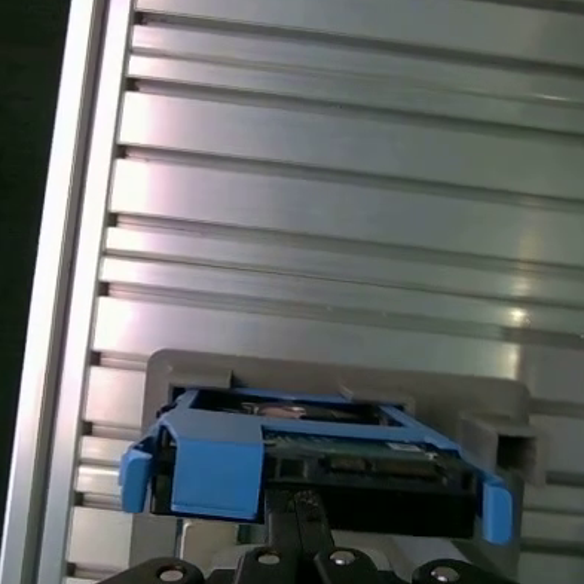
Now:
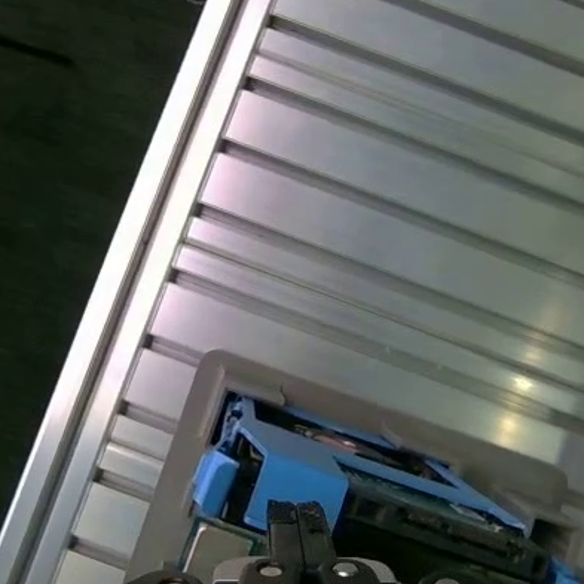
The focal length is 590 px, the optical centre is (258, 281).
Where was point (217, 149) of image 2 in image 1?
[115, 155]
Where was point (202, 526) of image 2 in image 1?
[186, 522]
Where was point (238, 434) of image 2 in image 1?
[161, 427]
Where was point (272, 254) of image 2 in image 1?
[194, 244]
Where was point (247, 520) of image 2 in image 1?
[175, 508]
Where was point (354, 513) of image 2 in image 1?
[278, 475]
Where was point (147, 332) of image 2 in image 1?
[91, 349]
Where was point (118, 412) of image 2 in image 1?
[82, 433]
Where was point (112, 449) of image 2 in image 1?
[85, 470]
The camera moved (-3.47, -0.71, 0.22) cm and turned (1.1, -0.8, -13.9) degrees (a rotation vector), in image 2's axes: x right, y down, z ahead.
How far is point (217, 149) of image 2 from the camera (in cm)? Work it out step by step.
In image 1: (115, 155)
Lens distortion: small
With the camera's turn undone = (115, 155) rotated by (-1.1, 0.8, 13.9) degrees = (157, 138)
Shift in x = 157 - 217 = -60 px
Pixels from centre = 157 - 258 = -101 px
Depth = (focal length * move right - pixels from centre * move ahead) / shift = (590 * (-3.47) - (-101) * 0.22) / (-60) = (-2047.3 - (-22.22)) / (-60) = -2025.08 / (-60) = 33.8 cm
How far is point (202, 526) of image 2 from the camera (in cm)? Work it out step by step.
In image 1: (186, 522)
Lens distortion: small
With the camera's turn undone = (186, 522) rotated by (-1.1, 0.8, 13.9) degrees = (136, 511)
Shift in x = 136 - 202 = -66 px
Pixels from centre = 136 - 258 = -122 px
Depth = (focal length * move right - pixels from centre * move ahead) / shift = (590 * (-3.47) - (-122) * 0.22) / (-66) = (-2047.3 - (-26.84)) / (-66) = -2020.46 / (-66) = 30.6 cm
